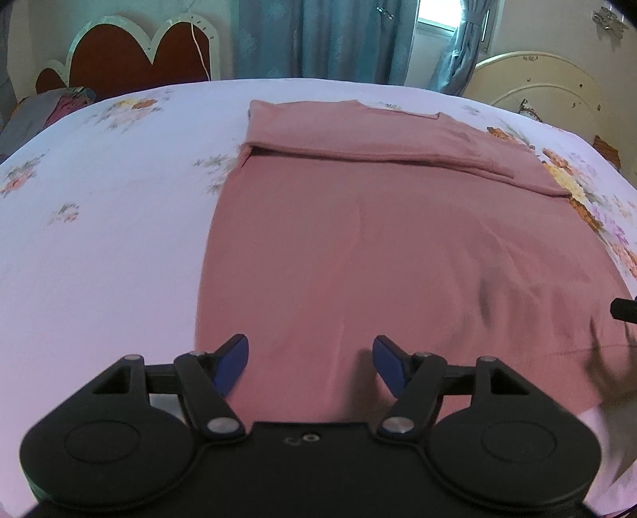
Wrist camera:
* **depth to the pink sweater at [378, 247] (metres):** 0.228
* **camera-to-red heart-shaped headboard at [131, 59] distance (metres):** 1.084
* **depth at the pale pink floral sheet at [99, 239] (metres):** 0.221
